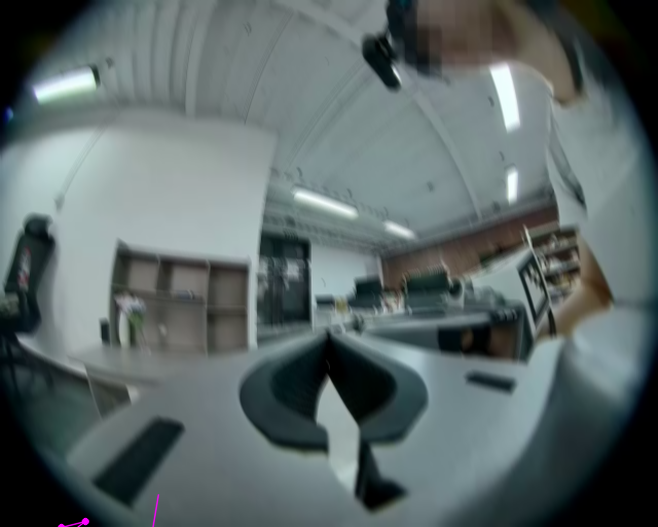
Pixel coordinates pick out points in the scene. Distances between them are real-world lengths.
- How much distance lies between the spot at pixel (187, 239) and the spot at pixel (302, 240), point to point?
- 3.84 meters
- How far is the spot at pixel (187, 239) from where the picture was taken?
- 0.86 meters
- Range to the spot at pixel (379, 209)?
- 3.46 meters
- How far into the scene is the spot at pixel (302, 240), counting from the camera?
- 4.66 meters
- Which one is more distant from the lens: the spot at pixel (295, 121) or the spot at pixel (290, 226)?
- the spot at pixel (290, 226)
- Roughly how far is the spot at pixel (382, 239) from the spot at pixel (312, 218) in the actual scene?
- 2.47 meters
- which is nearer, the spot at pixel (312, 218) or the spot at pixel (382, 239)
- the spot at pixel (312, 218)
